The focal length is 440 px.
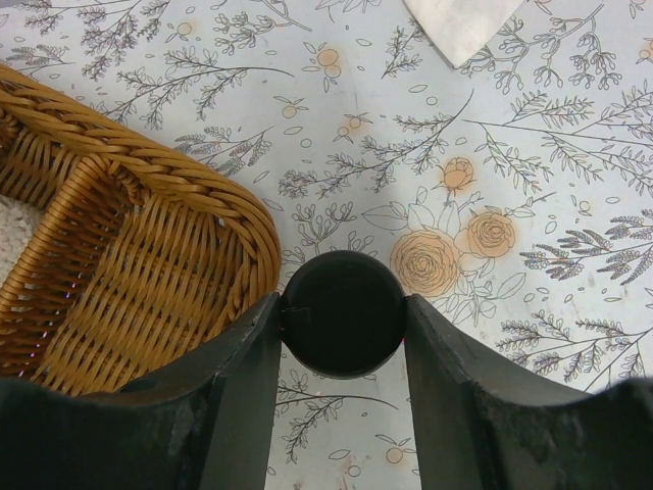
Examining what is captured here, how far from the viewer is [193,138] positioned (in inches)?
10.60

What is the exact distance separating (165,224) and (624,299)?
258mm

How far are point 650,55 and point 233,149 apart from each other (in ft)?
0.85

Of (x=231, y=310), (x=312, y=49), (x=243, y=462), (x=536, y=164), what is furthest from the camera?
(x=312, y=49)

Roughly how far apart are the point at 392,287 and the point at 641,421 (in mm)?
109

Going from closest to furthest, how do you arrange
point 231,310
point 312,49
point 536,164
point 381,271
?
1. point 381,271
2. point 231,310
3. point 536,164
4. point 312,49

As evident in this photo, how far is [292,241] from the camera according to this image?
9.94 inches

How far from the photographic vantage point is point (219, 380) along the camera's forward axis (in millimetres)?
79

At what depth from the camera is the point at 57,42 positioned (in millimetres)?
289

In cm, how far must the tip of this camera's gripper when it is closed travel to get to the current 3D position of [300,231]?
11.0

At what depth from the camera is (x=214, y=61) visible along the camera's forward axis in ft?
0.91

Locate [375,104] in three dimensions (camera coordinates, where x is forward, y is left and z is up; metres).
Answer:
(0.264, -0.030, 0.084)

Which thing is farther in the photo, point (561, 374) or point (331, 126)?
point (331, 126)

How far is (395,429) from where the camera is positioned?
0.23 metres

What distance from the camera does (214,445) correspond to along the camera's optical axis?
73 millimetres

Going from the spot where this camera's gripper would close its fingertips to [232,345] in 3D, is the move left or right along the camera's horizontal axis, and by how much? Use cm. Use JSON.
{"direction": "left", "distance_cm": 2.7}

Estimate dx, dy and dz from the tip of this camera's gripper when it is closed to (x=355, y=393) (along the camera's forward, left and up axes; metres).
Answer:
(0.085, -0.010, -0.059)

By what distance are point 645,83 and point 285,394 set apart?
0.910 ft

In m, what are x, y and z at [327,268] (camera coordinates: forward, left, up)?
(0.143, 0.000, -0.008)

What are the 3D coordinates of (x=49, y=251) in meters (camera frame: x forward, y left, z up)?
(0.205, 0.126, -0.003)

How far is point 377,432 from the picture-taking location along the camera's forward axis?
230 mm

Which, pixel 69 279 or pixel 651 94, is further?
pixel 651 94

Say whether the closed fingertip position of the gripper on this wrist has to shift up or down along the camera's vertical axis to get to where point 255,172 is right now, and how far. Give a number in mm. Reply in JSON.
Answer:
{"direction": "up", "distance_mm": 63}

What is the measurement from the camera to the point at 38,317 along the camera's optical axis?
0.725 feet

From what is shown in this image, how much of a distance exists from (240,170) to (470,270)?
0.14m

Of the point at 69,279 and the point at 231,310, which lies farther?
the point at 69,279

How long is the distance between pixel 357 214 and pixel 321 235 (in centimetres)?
2.3
